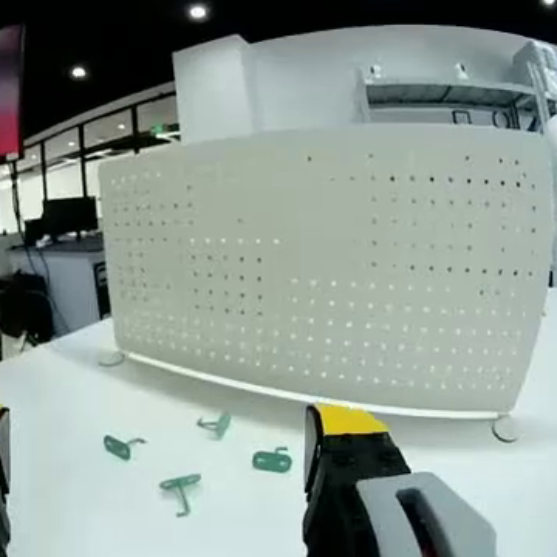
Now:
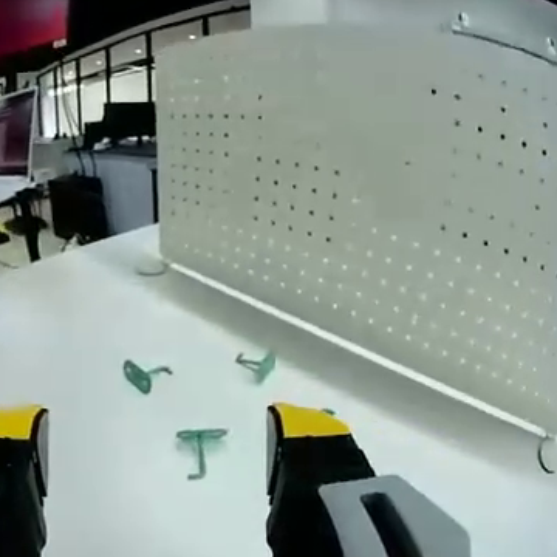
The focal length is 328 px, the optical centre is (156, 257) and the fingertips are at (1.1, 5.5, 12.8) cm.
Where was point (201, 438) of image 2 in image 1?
[181, 485]
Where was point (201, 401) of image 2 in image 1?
[175, 459]
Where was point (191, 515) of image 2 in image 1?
[185, 544]
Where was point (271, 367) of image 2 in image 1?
[227, 424]
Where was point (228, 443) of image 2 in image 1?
[204, 485]
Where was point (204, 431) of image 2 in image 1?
[182, 478]
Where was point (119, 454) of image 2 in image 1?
[115, 508]
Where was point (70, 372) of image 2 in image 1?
[57, 450]
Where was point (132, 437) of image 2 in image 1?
[122, 494]
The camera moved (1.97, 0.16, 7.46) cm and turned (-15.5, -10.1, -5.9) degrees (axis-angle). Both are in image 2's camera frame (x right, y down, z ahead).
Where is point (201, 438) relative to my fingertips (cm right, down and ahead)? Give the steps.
In image 1: (181, 485)
Lens distortion: too large to triangulate
Depth ≈ 24.9 cm
Right of the camera ≈ 3.9 cm
Down from the camera ≈ 15.6 cm
Offset = (right, down, depth) − fingertips = (3.9, 15.6, 24.9) − (1.1, 5.5, 12.8) = (2.8, 10.1, 12.1) cm
Would closing now pinch that exact spot? no
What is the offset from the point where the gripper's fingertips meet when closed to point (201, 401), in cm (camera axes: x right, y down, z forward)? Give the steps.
In image 1: (175, 459)
Lens distortion: too large to triangulate
Depth ≈ 29.8 cm
Right of the camera ≈ 4.4 cm
Down from the camera ≈ 14.1 cm
Offset = (right, down, depth) − fingertips = (4.4, 14.1, 29.8) − (1.1, 5.5, 12.8) = (3.3, 8.6, 17.0) cm
Would closing now pinch that exact spot? no
